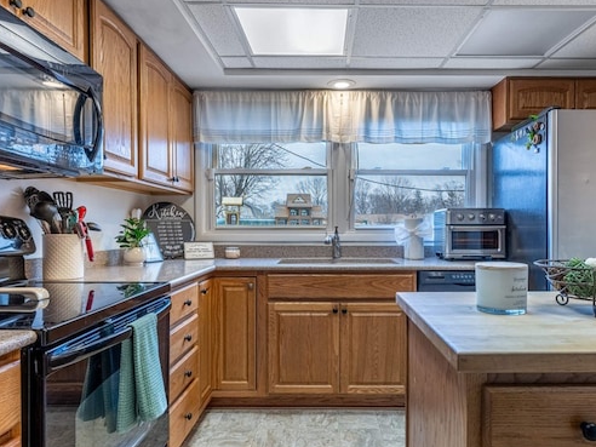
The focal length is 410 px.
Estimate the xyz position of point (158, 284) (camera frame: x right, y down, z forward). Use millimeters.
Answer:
(-568, 250, 1719)

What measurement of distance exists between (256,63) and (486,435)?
250cm

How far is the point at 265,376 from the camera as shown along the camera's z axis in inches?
99.5

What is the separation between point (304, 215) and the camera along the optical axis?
320 centimetres

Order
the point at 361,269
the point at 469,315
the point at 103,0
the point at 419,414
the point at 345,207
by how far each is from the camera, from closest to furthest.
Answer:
the point at 469,315, the point at 419,414, the point at 103,0, the point at 361,269, the point at 345,207

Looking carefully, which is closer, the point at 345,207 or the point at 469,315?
the point at 469,315

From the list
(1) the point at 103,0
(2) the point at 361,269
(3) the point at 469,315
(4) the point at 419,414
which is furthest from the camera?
(2) the point at 361,269

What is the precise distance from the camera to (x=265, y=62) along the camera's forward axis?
8.73ft

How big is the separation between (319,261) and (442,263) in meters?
0.90

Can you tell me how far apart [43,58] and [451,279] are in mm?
2248

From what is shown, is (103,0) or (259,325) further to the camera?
(259,325)

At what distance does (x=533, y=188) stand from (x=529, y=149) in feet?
0.80

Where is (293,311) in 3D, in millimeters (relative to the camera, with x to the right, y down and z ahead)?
(-21, 546, 2518)

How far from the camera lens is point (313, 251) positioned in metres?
3.16

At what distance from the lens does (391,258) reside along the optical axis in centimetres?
305

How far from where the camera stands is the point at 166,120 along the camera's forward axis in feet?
8.60

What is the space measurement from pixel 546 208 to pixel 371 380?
4.70ft

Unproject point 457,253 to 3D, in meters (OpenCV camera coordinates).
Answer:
(1.09, 0.21, 2.72)

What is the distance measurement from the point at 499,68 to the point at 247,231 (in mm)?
2116

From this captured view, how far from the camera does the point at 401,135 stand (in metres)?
2.99

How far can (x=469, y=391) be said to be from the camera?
28.2 inches

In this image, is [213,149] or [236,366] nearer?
[236,366]

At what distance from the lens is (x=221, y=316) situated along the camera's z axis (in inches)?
100
